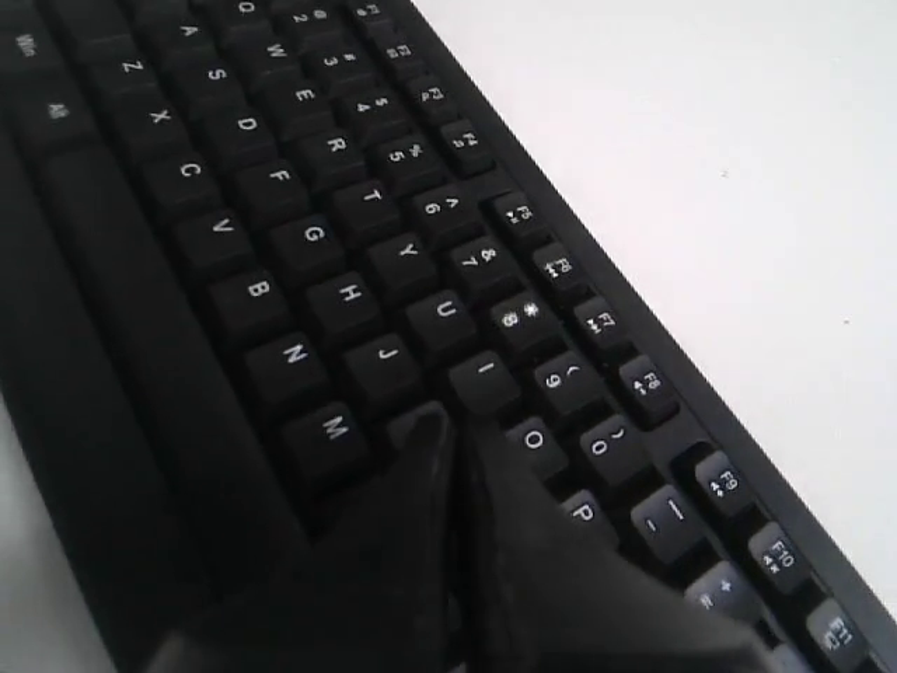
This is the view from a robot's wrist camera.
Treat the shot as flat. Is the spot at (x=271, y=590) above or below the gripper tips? The spot at (x=271, y=590) appears below the gripper tips in the shot.
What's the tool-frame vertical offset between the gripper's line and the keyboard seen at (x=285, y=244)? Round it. 0.03 meters up in the wrist view.
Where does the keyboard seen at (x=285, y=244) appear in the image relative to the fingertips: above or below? In the image, the keyboard seen at (x=285, y=244) is above the fingertips.
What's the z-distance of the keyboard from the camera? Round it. Approximately 0.17 meters.
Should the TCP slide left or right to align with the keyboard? Going by the photo, left.
